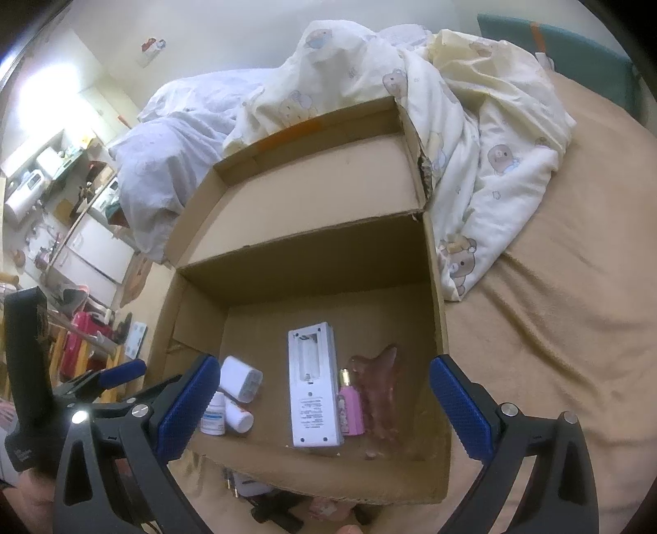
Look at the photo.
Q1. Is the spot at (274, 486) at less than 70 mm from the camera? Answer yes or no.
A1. No

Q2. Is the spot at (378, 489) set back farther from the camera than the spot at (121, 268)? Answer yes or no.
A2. No

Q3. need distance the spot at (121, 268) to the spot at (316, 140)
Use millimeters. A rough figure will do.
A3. 2758 mm

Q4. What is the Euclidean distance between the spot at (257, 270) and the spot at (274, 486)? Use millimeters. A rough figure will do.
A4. 200 mm

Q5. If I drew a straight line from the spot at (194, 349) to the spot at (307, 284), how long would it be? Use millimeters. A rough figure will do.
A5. 168 mm

